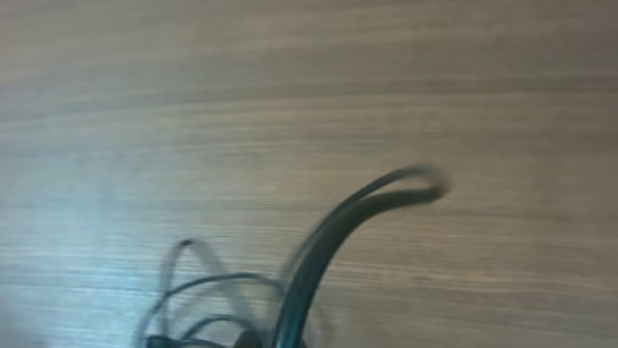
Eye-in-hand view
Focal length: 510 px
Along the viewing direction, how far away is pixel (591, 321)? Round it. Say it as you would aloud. thirteen inches
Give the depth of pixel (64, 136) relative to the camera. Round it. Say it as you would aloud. eighteen inches
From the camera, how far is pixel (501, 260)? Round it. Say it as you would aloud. fourteen inches
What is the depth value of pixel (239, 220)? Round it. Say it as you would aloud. fifteen inches
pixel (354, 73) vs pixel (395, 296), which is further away pixel (354, 73)
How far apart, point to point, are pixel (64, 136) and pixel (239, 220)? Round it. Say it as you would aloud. eight inches
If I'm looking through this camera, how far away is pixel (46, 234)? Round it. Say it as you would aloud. sixteen inches
